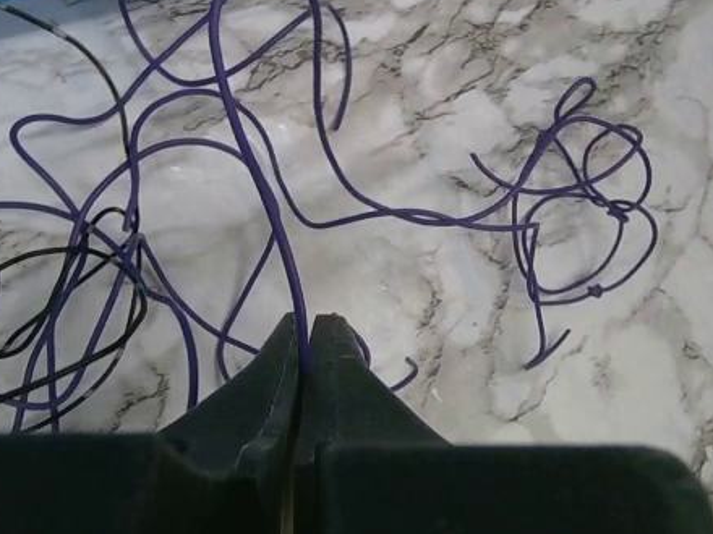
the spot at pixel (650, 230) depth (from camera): 296 mm
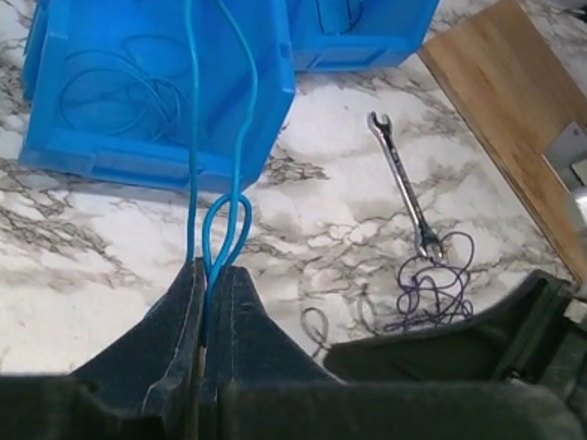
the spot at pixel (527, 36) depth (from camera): 742 mm
